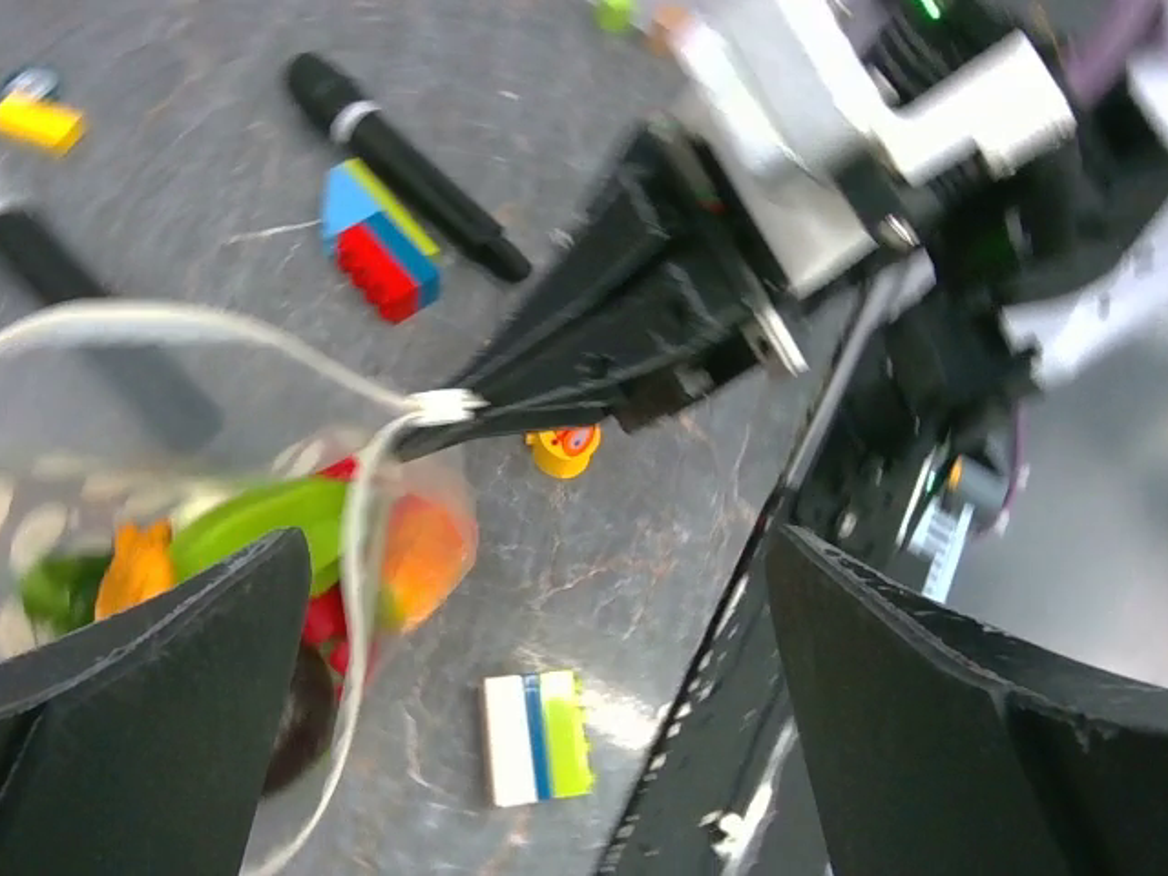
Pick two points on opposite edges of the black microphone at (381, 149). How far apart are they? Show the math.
True size ~ 22.7 cm
Opposite edges: (292, 61), (515, 282)
Apparent size = sqrt((515 - 292)**2 + (282 - 61)**2) = 314 px
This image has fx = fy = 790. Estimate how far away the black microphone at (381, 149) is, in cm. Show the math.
Depth = focal length * true size / apparent size = 790 * 22.7 / 314 = 57.1 cm
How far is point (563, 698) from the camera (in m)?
0.425
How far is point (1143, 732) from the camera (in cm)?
5.5
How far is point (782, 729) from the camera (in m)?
0.469
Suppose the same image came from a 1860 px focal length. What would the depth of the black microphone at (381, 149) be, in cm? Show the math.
Depth = focal length * true size / apparent size = 1860 * 22.7 / 314 = 134.5 cm
